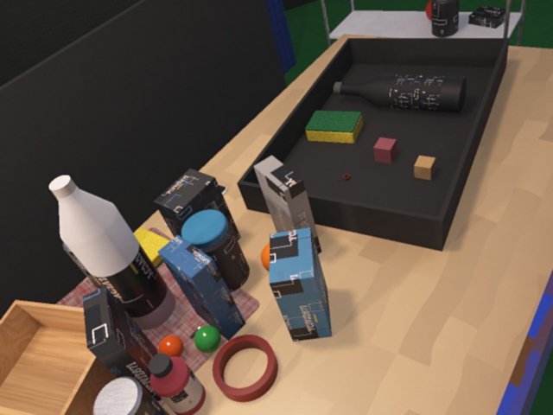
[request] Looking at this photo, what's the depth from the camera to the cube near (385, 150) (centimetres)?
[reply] 95.5
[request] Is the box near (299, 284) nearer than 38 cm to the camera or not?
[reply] Nope.
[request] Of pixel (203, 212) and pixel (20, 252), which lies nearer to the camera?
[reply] pixel (203, 212)
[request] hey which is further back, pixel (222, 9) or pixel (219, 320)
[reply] pixel (222, 9)
